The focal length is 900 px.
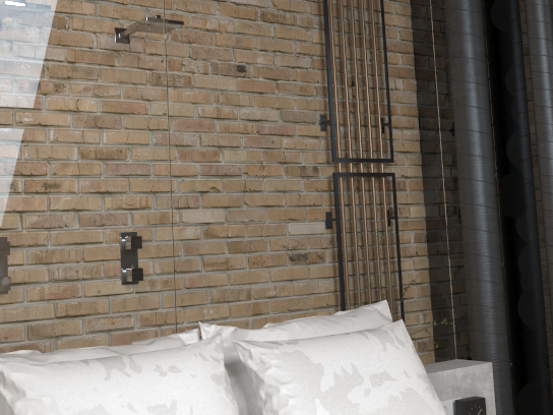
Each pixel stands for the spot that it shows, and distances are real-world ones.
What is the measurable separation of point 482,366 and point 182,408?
172 centimetres

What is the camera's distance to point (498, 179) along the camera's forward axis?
16.4 feet

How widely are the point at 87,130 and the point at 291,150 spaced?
2.85ft

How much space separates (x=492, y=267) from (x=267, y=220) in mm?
1745

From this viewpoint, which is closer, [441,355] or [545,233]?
[441,355]

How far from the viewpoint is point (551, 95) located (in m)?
4.43

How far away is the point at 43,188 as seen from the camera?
3.03 m

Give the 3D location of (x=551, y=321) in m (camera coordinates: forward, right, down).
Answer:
(4.73, 1.44, 0.60)

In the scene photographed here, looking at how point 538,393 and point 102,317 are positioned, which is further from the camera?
point 538,393

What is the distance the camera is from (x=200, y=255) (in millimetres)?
3359

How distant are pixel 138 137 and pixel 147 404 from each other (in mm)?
1064

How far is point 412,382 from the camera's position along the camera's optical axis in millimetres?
3088

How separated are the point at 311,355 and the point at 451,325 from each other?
1.30 metres

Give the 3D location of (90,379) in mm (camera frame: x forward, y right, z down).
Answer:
(2515, -504, 467)

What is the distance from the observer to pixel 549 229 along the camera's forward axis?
442 centimetres

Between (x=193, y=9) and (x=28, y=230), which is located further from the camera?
(x=193, y=9)

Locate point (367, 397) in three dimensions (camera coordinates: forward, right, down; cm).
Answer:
(295, 30, 61)

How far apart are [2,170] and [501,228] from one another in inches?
117

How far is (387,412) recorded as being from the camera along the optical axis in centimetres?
297

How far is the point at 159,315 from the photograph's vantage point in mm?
3246

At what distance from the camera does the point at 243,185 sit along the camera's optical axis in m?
3.49

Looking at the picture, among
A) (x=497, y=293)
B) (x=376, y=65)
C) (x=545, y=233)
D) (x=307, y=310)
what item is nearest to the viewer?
(x=307, y=310)

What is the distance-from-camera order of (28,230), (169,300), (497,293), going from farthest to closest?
(497,293)
(169,300)
(28,230)
